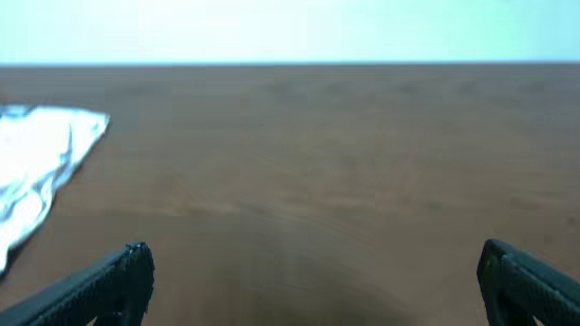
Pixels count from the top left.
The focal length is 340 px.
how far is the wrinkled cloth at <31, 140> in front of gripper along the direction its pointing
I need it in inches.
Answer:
10 inches
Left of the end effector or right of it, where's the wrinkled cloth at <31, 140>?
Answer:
left
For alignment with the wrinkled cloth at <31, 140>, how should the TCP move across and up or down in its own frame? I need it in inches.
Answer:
left 12 inches, down 4 inches
